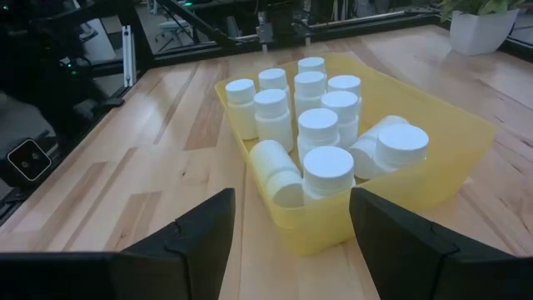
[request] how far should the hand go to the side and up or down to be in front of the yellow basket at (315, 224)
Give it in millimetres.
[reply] right by 22, then down by 60
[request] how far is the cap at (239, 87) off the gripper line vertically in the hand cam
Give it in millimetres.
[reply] up by 13
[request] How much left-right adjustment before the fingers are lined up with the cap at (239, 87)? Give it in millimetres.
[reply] left by 46
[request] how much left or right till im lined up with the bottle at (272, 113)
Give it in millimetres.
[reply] left by 6
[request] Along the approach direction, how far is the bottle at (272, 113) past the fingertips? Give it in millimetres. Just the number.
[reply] 189
